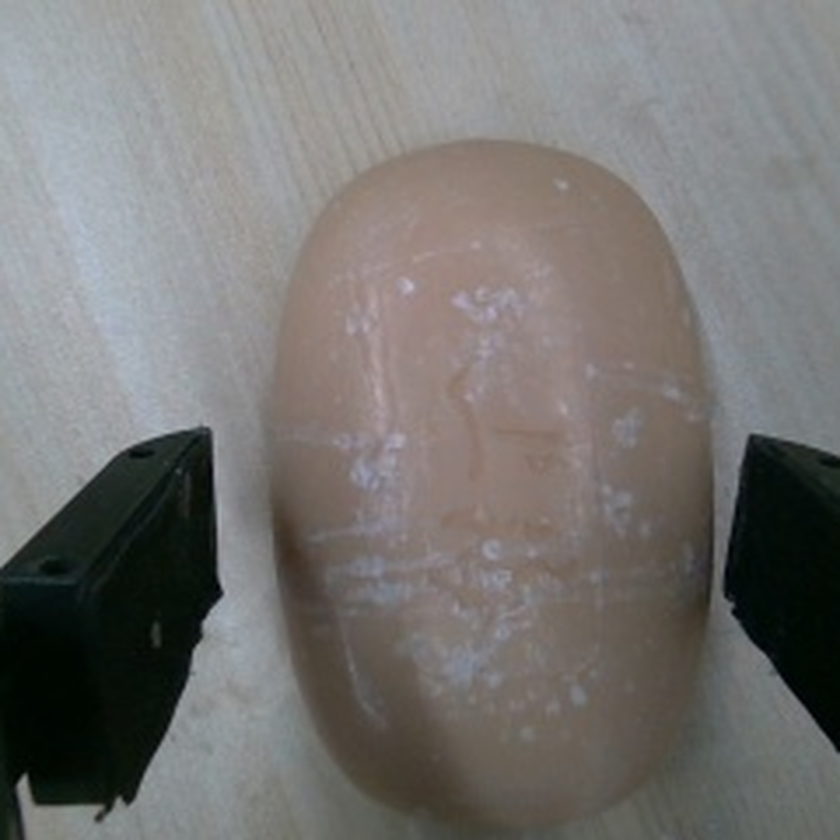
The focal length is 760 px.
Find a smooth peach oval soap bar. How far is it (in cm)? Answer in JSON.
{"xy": [495, 481], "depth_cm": 9.2}
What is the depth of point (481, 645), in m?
0.09
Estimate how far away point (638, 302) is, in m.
0.10
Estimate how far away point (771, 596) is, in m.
0.09
